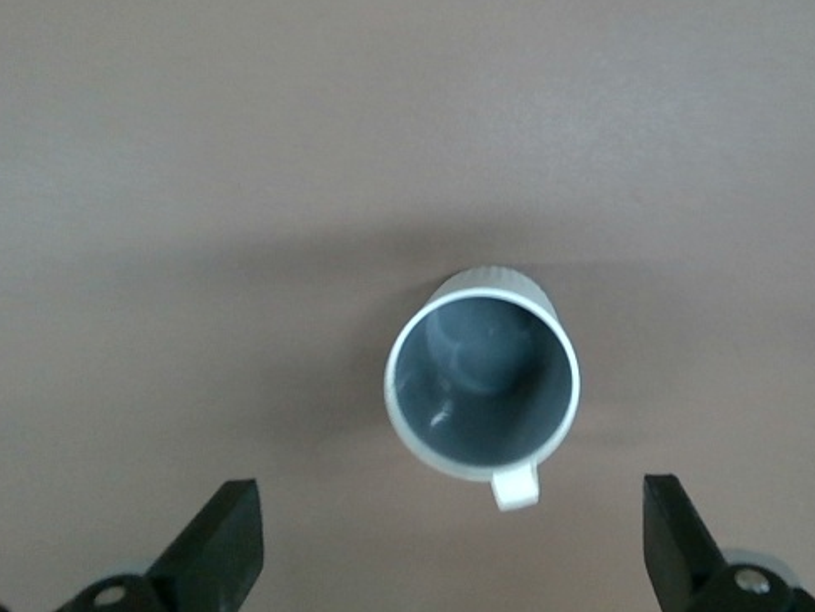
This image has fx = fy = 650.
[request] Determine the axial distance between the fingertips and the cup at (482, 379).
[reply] 19.6 centimetres
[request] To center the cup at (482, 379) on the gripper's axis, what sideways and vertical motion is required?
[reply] right: 0.5 centimetres, down: 3.4 centimetres
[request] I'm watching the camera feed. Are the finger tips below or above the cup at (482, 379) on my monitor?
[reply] below
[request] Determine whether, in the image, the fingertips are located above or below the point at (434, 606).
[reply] above
